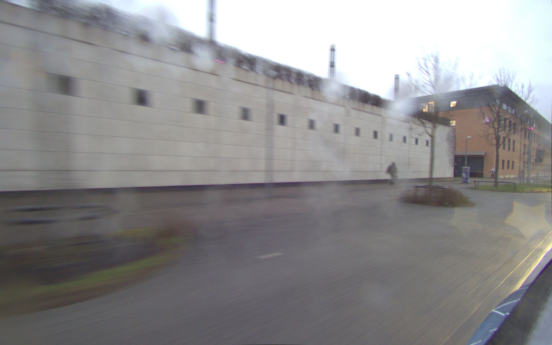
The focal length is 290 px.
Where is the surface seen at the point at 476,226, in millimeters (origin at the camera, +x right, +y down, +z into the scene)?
(5144, 1383, 7194)

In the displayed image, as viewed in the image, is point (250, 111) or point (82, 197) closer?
point (82, 197)

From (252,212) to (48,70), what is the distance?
16.6ft

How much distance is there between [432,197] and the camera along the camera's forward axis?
1208cm

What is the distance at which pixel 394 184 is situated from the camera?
65.1ft

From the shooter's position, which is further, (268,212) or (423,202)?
(423,202)

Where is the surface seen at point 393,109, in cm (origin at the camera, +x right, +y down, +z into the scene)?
(979, -464, 2306)

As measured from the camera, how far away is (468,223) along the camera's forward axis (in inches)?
291

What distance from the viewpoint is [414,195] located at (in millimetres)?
11313

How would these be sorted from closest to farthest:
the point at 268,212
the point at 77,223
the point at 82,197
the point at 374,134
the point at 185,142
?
the point at 77,223
the point at 268,212
the point at 82,197
the point at 185,142
the point at 374,134

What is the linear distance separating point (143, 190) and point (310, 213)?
22.2 feet

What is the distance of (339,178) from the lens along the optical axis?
18.8 m

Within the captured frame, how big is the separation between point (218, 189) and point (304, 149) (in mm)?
6156

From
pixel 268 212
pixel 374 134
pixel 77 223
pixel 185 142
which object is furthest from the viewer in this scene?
pixel 374 134

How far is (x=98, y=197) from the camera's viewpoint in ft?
29.8

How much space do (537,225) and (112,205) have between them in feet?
37.2

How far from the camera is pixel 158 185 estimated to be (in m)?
11.4

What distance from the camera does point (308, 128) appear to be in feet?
55.2

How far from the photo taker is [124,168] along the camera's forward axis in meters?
10.6

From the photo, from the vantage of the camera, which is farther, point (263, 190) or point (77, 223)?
point (263, 190)

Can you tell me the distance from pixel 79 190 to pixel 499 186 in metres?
24.6

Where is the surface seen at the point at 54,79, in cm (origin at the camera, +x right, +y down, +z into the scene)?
(-298, -118, 391)

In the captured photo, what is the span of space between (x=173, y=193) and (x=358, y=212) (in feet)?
21.2
